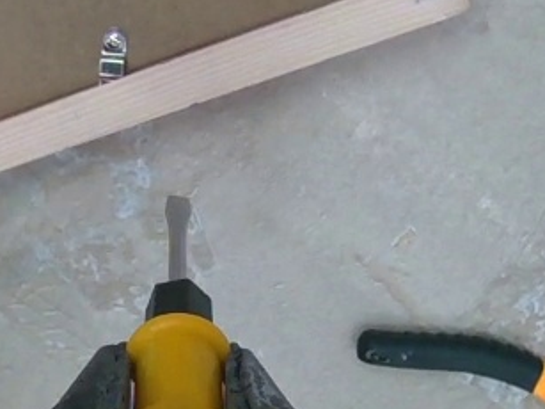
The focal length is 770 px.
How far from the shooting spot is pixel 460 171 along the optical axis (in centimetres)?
26.2

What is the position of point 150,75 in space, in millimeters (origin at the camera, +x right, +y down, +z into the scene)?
(-39, -41, 245)

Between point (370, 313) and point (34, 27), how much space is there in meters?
0.148

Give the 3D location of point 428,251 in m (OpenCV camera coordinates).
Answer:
(0.052, 0.016, 0.267)

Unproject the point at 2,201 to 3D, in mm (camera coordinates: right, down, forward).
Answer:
(-94, -1, 261)

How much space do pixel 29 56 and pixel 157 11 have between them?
4.4cm

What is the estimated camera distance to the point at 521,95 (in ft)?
0.848

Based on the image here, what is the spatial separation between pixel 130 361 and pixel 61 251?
0.146 metres

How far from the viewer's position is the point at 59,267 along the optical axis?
265 mm

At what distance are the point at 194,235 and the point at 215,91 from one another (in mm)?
52

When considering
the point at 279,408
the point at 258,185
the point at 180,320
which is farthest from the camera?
the point at 258,185

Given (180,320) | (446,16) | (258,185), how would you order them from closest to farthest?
1. (180,320)
2. (446,16)
3. (258,185)

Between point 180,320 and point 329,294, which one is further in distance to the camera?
point 329,294

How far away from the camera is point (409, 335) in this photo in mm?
264

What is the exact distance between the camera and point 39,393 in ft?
0.894

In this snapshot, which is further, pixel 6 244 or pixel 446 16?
pixel 6 244

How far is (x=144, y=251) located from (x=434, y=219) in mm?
99

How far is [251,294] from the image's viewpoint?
0.268 metres

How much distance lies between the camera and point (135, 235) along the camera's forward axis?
26.4 cm

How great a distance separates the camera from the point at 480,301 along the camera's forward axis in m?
0.270

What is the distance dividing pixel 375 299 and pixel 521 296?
4.9 centimetres

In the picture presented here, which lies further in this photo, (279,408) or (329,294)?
(329,294)

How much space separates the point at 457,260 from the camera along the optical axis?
10.53 inches
